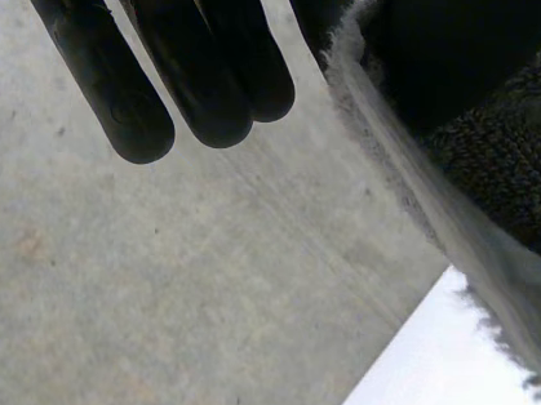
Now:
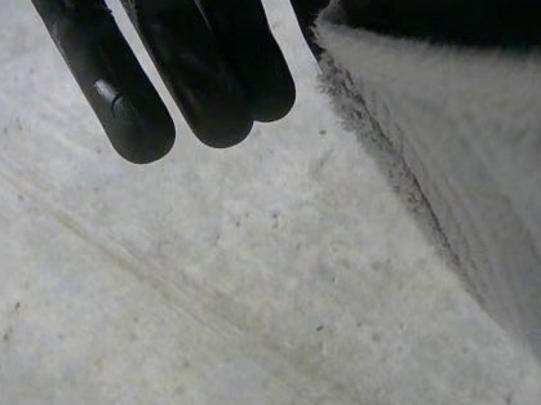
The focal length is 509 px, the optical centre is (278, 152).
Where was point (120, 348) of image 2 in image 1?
[2, 30]
